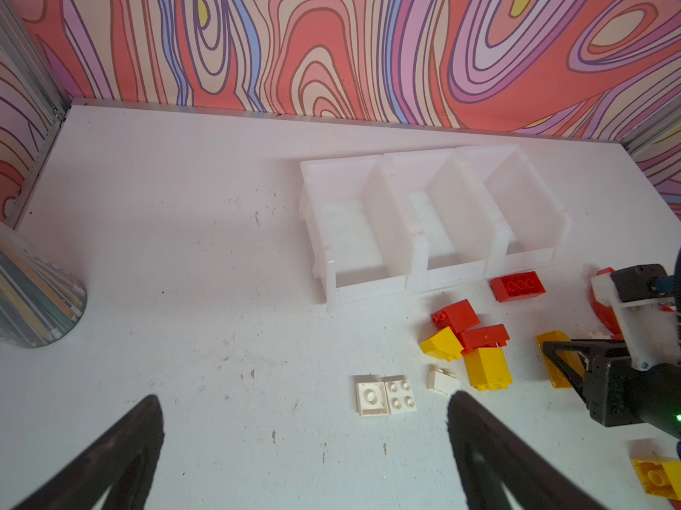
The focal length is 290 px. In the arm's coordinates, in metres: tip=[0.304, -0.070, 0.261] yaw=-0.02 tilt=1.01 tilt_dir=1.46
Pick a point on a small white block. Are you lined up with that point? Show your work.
Small white block: pixel (399, 390)
Spot straight below the gripper: (264, 428)
Error right in the image ≈ 0.154 m
Error up in the image ≈ 0.034 m
Image right, in the arm's axes = (cos(yaw), sin(yaw)) = (cos(-0.02), sin(-0.02)) = (1.000, -0.020)
Image up, in the arm's axes = (-sin(yaw), cos(yaw)) = (0.020, 1.000)
Move = error right × image right + error up × image up = 0.154 × (1.000, -0.020) + 0.034 × (0.020, 1.000) = (0.155, 0.031) m
New position = tip + move = (0.304, -0.070) + (0.155, 0.031) = (0.459, -0.039) m
Length of the move = √(0.155² + 0.031²) = 0.158 m
Lined up (within 0.02 m)? 0.158 ≥ 0.02, so no
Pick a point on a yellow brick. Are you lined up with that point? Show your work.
Yellow brick: pixel (487, 369)
Spot straight below the gripper: (264, 428)
Error right in the image ≈ 0.257 m
Error up in the image ≈ 0.054 m
Image right, in the arm's axes = (cos(yaw), sin(yaw)) = (cos(-0.02), sin(-0.02)) = (1.000, -0.020)
Image up, in the arm's axes = (-sin(yaw), cos(yaw)) = (0.020, 1.000)
Move = error right × image right + error up × image up = 0.257 × (1.000, -0.020) + 0.054 × (0.020, 1.000) = (0.258, 0.049) m
New position = tip + move = (0.304, -0.070) + (0.258, 0.049) = (0.562, -0.021) m
Length of the move = √(0.258² + 0.049²) = 0.263 m
Lined up (within 0.02 m)? 0.263 ≥ 0.02, so no
